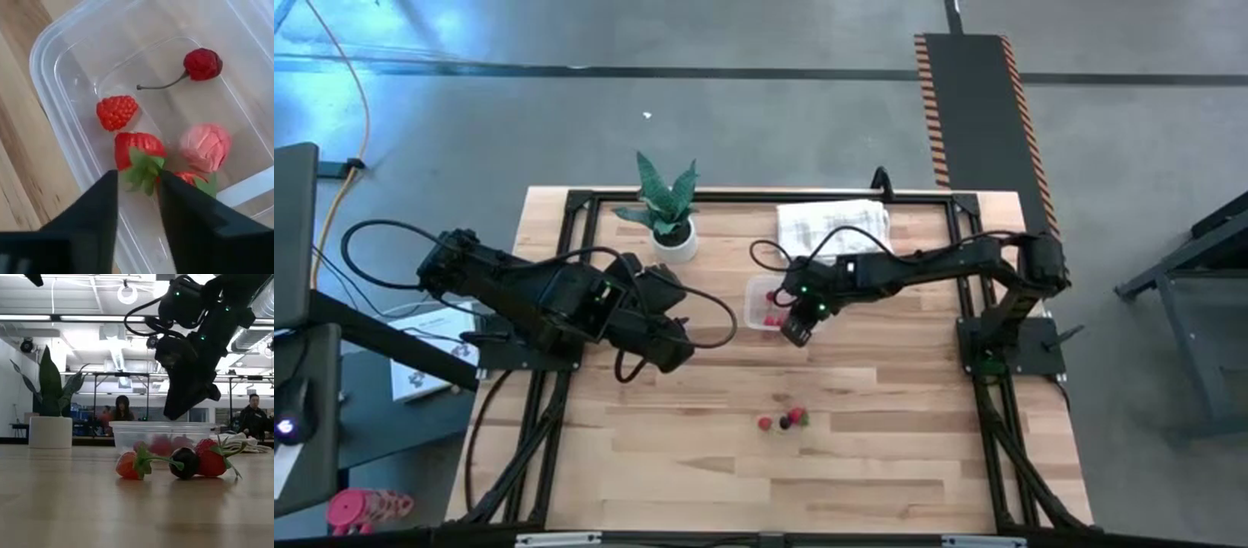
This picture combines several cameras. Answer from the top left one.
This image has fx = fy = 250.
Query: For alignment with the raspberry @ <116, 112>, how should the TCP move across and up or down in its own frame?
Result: Left: 11 mm; up: 14 mm.
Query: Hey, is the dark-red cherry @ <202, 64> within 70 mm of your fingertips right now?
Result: No.
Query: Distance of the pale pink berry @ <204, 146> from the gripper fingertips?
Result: 56 mm.
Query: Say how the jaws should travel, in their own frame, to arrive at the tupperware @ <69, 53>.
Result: Left: 39 mm; up: 52 mm; forward: 60 mm.
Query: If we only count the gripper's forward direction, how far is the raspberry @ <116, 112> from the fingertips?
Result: 63 mm.
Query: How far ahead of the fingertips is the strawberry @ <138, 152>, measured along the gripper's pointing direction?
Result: 22 mm.
